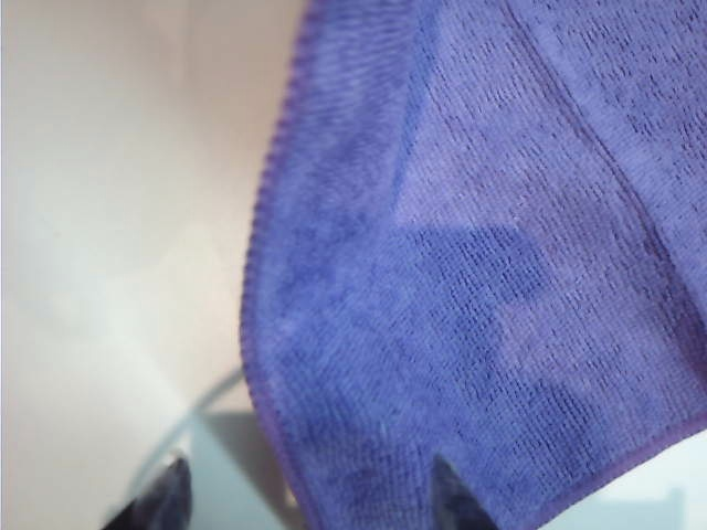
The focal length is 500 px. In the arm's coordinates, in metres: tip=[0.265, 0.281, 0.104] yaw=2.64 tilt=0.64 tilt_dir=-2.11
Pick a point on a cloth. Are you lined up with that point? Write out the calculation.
Cloth: at (475, 293)
Going straight down, the gripper lands at: (328, 400)
Offset right in the image ~ 0.047 m
Offset up in the image ~ 0.034 m
Image right, in the arm's axes = (cos(yaw), sin(yaw)) = (cos(2.64), sin(2.64)) = (-0.877, 0.481)
Image up, in the arm's axes = (-sin(yaw), cos(yaw)) = (-0.481, -0.877)
Move = offset right * image right + offset up * image up = 0.047 * (-0.877, 0.481) + 0.034 * (-0.481, -0.877) = (-0.058, -0.007) m
Target = tip + move = (0.265, 0.281) + (-0.058, -0.007) = (0.207, 0.274) m
Distance to move = sqrt((-0.058)**2 + (-0.007)**2) = 0.058 m
Lined up (within 0.02 m)? 0.058 >= 0.02, so no
